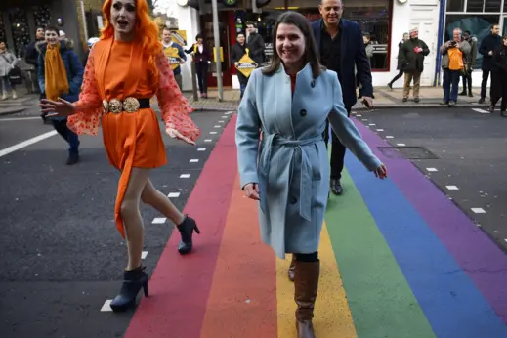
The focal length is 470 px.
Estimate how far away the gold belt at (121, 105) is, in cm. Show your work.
Edges: (102, 107), (140, 103)
Actual span ≈ 25.1 cm
Apparent span = √((140 − 102)² + (107 − 103)²) = 38 px
Depth = focal length × actual span / apparent span = 470 × 25.1 / 38 = 310.4 cm
